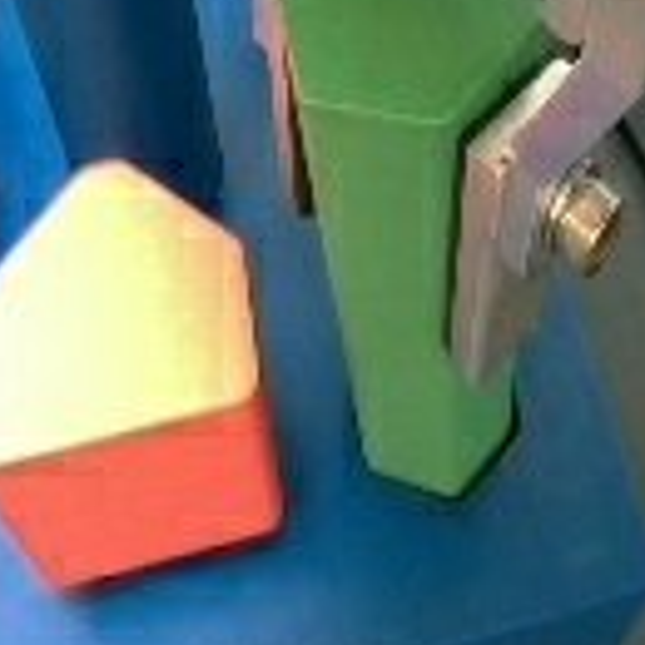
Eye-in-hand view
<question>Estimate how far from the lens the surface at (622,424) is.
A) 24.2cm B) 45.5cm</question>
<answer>A</answer>
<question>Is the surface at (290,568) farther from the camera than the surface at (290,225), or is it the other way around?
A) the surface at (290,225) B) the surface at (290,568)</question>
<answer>A</answer>
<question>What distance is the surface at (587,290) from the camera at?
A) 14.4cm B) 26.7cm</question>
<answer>B</answer>
